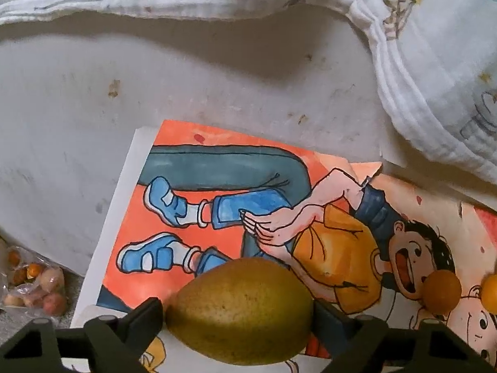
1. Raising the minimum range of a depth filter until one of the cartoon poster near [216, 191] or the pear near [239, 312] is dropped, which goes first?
the pear
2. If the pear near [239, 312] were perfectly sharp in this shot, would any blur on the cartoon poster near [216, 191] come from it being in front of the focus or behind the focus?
behind the focus
